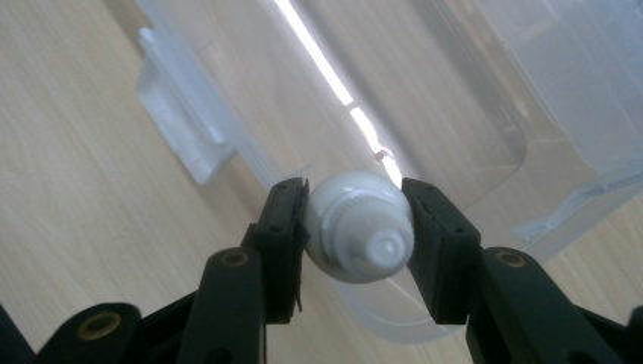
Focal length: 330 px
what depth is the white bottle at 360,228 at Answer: Around 7.7 cm
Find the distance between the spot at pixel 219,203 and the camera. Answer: Around 24.5 cm
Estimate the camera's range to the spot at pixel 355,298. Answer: Around 25.2 cm
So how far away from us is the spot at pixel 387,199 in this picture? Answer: Around 8.5 cm
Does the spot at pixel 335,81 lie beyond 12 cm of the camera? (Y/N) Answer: Y
